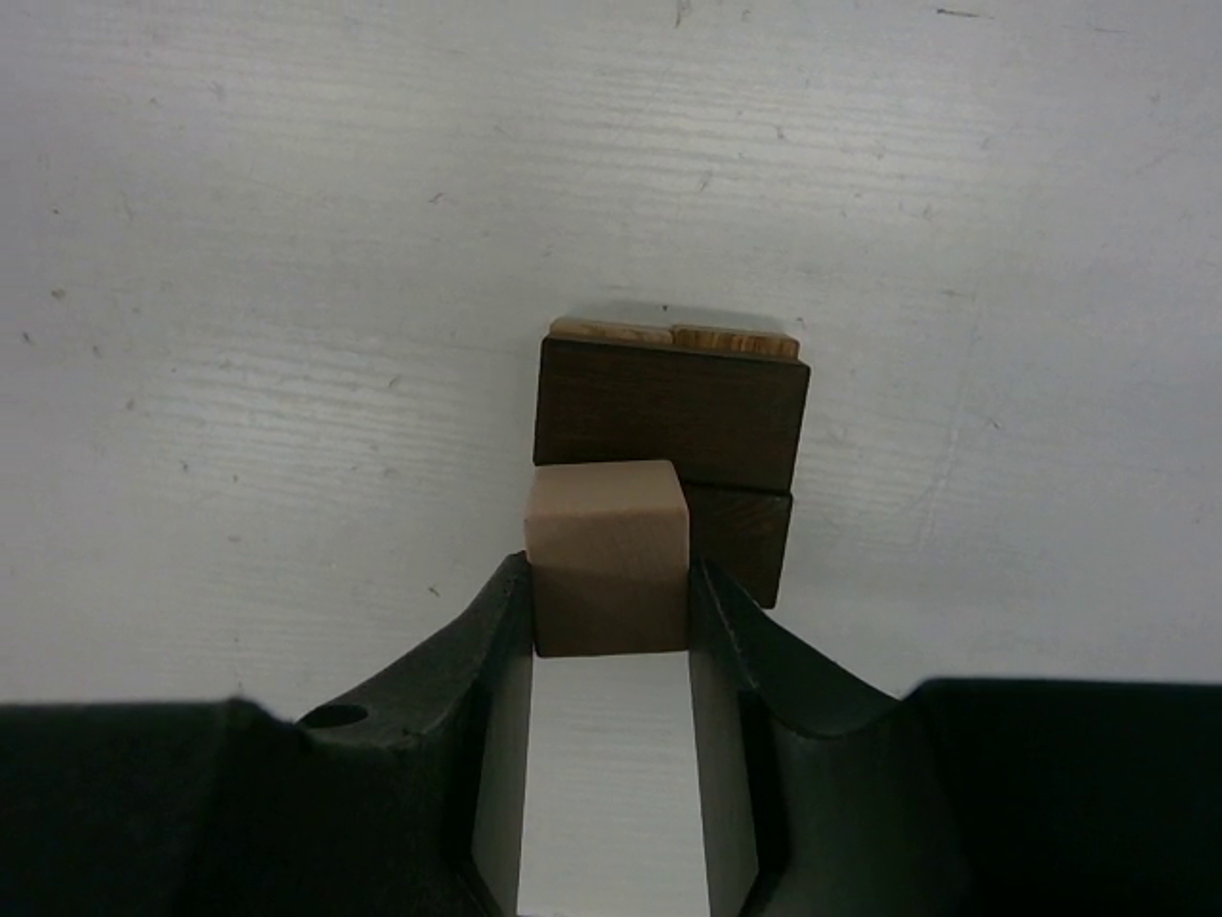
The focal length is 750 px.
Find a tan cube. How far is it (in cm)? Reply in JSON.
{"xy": [604, 524], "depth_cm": 14.4}
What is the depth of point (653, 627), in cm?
15.0
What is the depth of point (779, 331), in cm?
18.9
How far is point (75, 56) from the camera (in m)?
0.173
